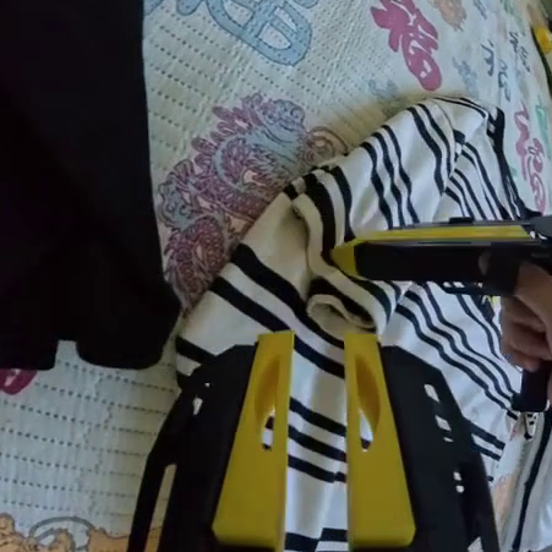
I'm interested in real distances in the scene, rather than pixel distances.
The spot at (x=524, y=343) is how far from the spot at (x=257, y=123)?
Approx. 21.9 centimeters.

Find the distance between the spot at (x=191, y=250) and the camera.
Approx. 20.0 centimeters.

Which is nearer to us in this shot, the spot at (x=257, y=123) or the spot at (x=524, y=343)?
The spot at (x=524, y=343).

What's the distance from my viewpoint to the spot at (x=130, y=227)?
Approx. 14.5 centimeters.

